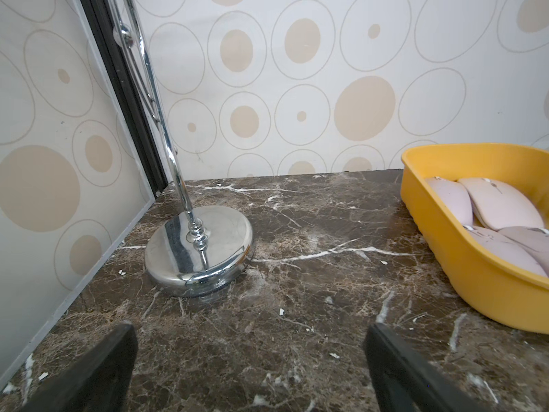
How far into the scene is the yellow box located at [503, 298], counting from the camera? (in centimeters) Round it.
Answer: 17
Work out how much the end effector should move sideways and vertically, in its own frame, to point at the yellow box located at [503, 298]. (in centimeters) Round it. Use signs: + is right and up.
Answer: 19, -5
